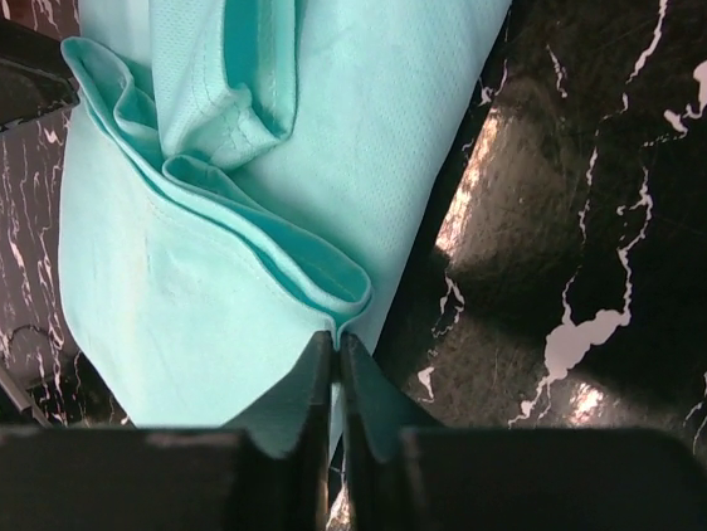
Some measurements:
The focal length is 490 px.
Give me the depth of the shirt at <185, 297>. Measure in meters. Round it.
About 0.22 meters from the camera.
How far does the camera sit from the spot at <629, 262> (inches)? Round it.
Estimated at 5 inches.
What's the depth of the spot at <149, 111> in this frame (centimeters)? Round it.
The depth is 20 centimeters.
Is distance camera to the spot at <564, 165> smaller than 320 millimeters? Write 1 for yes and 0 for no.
1
